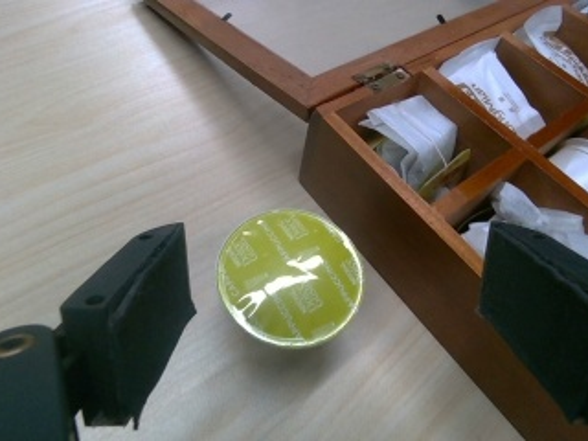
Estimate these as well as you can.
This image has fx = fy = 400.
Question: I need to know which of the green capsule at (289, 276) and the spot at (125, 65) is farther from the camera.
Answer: The spot at (125, 65).

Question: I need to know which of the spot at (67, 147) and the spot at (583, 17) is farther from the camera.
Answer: The spot at (583, 17).

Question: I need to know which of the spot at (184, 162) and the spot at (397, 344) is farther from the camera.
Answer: The spot at (184, 162).

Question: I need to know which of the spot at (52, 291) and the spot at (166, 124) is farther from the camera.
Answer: The spot at (166, 124).

